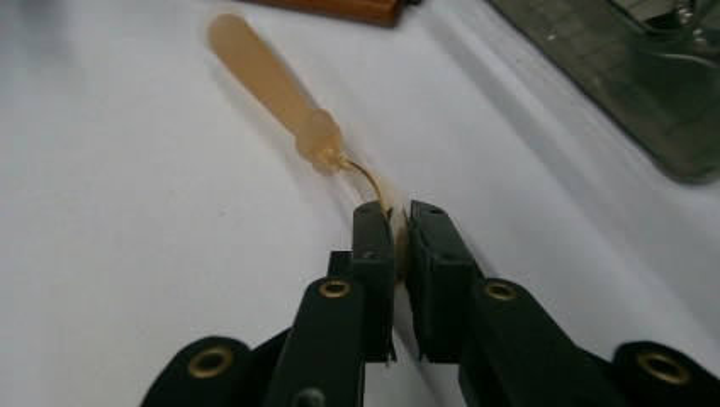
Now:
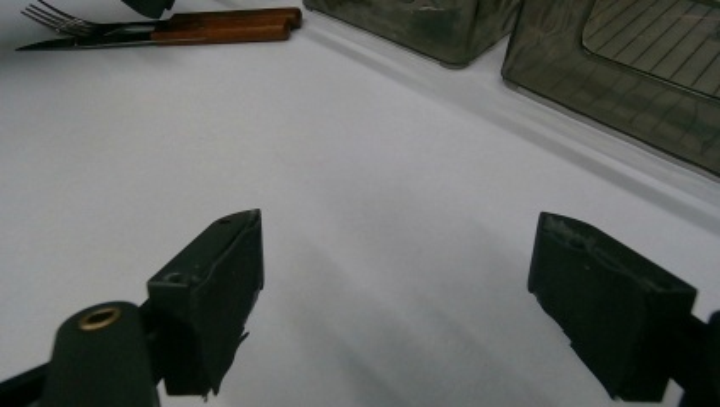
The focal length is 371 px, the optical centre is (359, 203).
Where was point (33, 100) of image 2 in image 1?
[36, 63]
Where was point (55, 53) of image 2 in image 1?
out of view
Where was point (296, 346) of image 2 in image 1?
out of view
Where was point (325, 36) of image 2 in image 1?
[457, 36]
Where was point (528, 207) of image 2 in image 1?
out of view
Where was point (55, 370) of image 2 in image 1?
on the gripper
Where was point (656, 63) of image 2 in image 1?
out of view
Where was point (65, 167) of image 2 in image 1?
[43, 210]
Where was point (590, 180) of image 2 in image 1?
out of view
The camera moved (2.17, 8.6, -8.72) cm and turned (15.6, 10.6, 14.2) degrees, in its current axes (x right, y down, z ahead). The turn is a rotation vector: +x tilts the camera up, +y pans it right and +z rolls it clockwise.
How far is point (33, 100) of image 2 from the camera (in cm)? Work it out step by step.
Match in image 1: (36, 63)
Lens distortion: small
Without the rotation = (36, 63) rotated by (-15.6, -10.6, -14.2) degrees = (-109, 257)
Parallax in y = 257 - 100 = 157 px
Pixels from centre = 257 - 203 = 54 px
Depth = (focal length · move down - pixels from centre · move ahead) / parallax = (371 · 8.6 - 54 · (-8.72)) / 157 = (3190.6 - (-470.88)) / 157 = 3661.48 / 157 = 23.3 cm
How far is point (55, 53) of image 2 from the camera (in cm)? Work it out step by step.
Match in image 1: out of view, so can't triangulate
Estimated depth ≈ 27.0 cm
